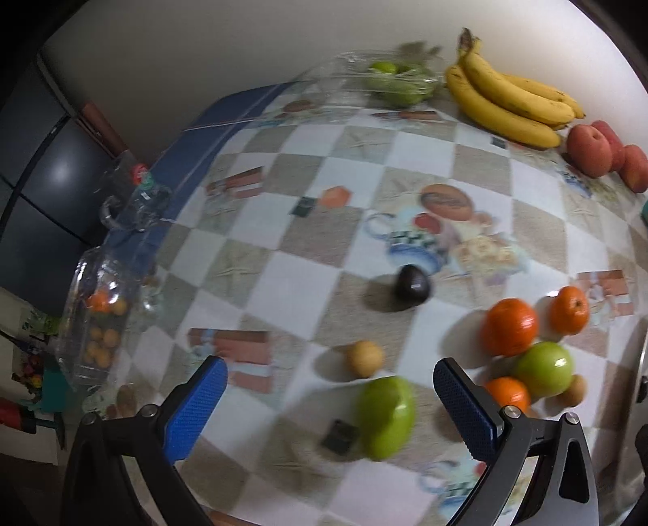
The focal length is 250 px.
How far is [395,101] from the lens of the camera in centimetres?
25.9

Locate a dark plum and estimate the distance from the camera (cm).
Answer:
(411, 284), 15.9 cm

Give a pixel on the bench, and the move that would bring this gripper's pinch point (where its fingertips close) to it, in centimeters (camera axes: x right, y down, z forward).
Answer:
(284, 259), offset (-3.9, -5.7, 8.7)

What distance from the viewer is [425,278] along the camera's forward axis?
16.0 cm

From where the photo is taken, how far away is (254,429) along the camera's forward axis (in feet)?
0.544

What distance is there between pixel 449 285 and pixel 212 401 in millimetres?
171

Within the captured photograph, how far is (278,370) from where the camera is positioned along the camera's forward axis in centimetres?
18.1

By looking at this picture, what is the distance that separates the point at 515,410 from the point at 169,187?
48.1cm

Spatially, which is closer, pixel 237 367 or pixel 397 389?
pixel 397 389

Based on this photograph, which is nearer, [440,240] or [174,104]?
[440,240]

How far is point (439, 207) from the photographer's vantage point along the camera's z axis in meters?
0.197

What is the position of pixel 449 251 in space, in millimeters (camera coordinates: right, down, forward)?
(97, -26, 181)

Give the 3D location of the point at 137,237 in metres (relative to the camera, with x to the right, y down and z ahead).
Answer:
(-0.306, -0.076, 0.308)

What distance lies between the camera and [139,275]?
10.68 inches

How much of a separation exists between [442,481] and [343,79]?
1.474ft

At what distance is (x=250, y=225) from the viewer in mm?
243

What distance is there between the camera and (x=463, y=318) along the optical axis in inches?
6.33

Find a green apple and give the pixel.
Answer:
[545, 368]

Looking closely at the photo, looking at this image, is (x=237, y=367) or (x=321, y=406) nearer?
(x=321, y=406)

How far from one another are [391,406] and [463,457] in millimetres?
78
